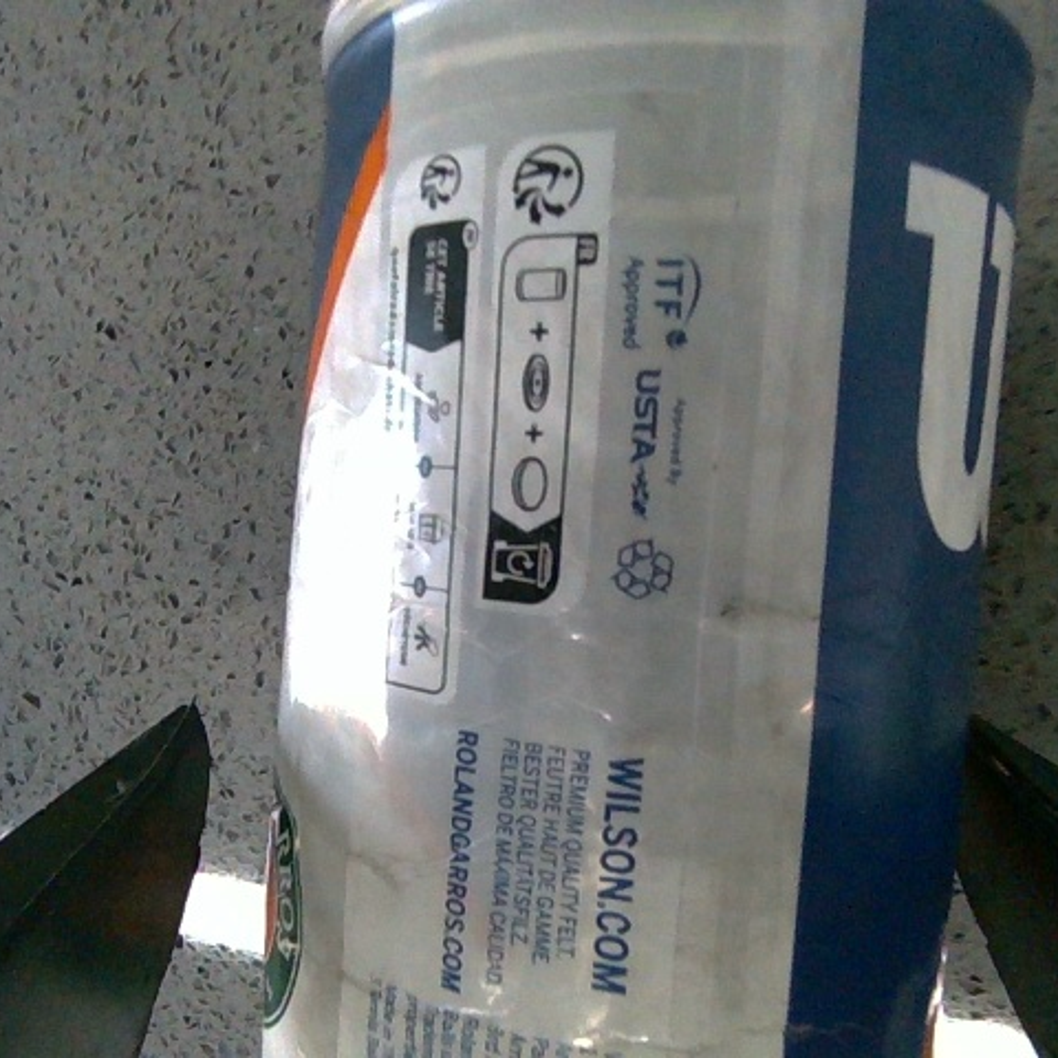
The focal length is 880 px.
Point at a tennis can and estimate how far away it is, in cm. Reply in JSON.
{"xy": [664, 265], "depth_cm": 6.7}
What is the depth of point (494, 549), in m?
0.072
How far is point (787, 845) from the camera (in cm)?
7.0
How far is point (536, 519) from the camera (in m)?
0.070
